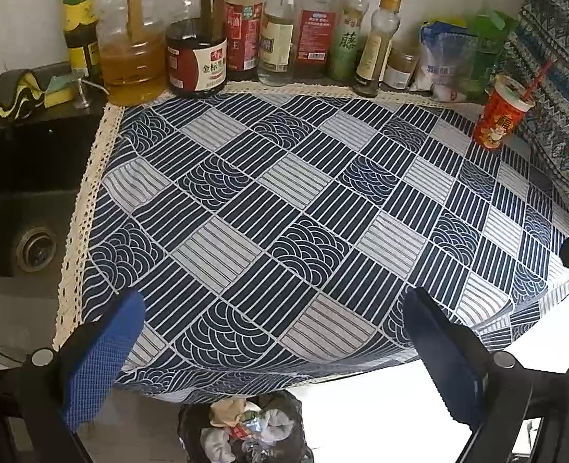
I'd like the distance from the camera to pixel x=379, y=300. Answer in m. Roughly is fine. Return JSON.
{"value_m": 0.34}
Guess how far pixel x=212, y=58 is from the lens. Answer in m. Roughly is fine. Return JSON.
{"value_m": 0.44}
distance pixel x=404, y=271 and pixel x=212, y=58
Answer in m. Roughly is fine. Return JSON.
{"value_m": 0.41}
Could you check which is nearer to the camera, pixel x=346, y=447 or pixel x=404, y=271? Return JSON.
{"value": "pixel x=404, y=271"}
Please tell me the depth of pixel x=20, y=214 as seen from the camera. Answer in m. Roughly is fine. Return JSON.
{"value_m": 0.53}
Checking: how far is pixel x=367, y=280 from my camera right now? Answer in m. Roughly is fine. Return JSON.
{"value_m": 0.36}
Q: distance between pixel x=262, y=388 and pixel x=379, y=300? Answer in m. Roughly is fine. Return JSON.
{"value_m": 0.28}
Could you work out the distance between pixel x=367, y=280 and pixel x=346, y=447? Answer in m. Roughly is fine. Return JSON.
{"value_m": 0.93}
